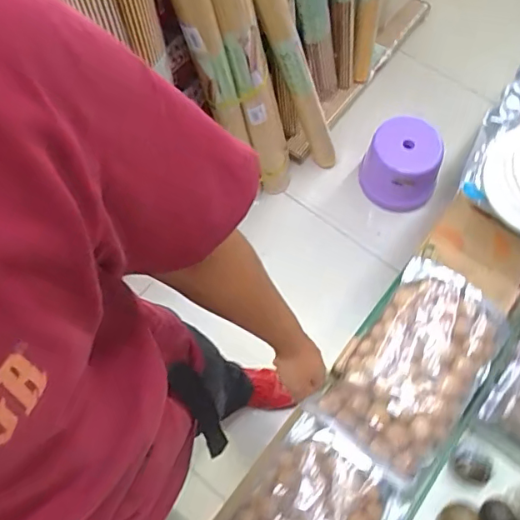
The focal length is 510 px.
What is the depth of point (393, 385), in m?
0.756
